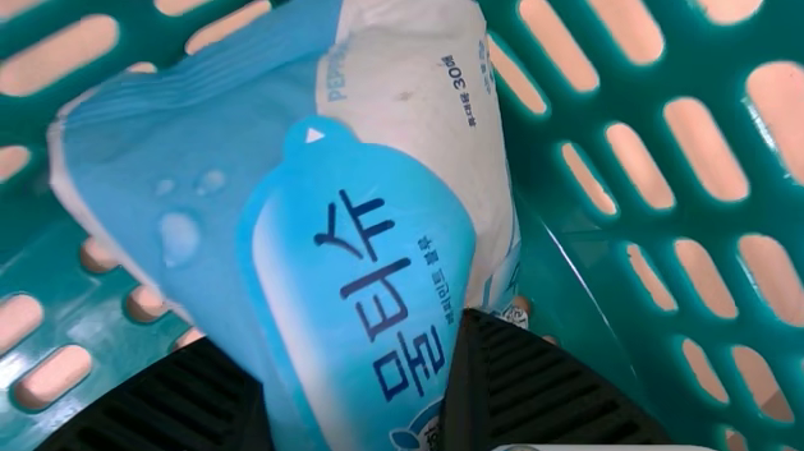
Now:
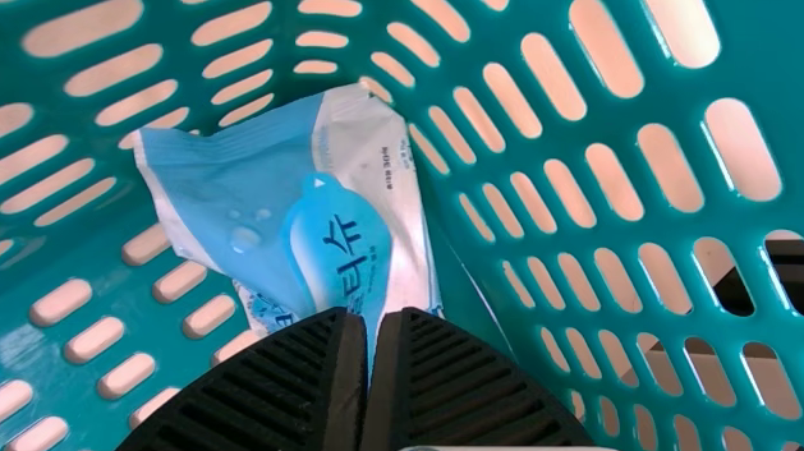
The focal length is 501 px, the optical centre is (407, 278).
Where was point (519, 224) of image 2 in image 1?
[669, 187]
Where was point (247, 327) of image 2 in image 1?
hidden
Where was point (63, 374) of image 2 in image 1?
[16, 424]
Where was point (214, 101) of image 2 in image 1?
[162, 6]
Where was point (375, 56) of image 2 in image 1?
out of view
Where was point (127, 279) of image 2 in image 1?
[90, 291]
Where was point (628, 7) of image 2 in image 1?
out of view
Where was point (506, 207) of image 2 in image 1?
[648, 160]
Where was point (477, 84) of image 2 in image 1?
out of view
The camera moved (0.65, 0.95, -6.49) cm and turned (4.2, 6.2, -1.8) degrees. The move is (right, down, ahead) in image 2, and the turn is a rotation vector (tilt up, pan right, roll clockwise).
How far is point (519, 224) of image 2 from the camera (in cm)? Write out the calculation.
In image 1: (669, 187)
Lens distortion: small
Without the rotation = (669, 187) rotated by (-4.2, -6.2, 1.8) degrees = (603, 235)
Shift in x = 603 − 519 = 84 px
Pixels from centre = 603 − 407 = 196 px
Depth = (focal length × move right − pixels from centre × move ahead) ÷ shift = (501 × 0.65 − 196 × (-6.49)) ÷ 84 = (325.65 − (-1272.04)) ÷ 84 = 1597.69 ÷ 84 = 19.0 cm
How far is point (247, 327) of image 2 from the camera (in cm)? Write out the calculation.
In image 1: hidden, so can't triangulate
Depth by eye ≈ 20.7 cm
